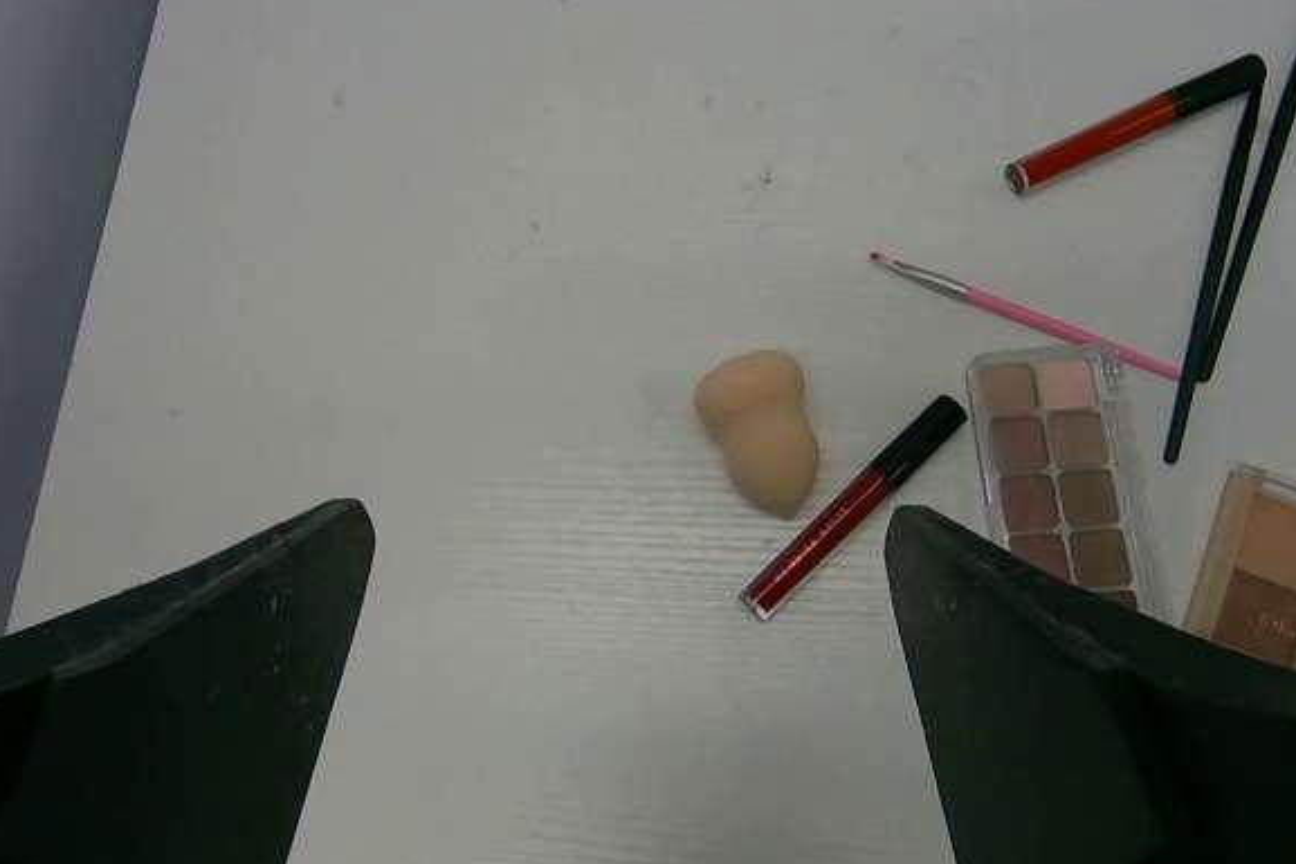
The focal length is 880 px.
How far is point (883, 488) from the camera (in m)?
0.305
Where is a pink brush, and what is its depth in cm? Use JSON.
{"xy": [942, 283], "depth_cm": 33.0}
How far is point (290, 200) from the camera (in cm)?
37.6
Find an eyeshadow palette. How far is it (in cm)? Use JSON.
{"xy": [1052, 407], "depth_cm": 31.3}
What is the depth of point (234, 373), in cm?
35.8
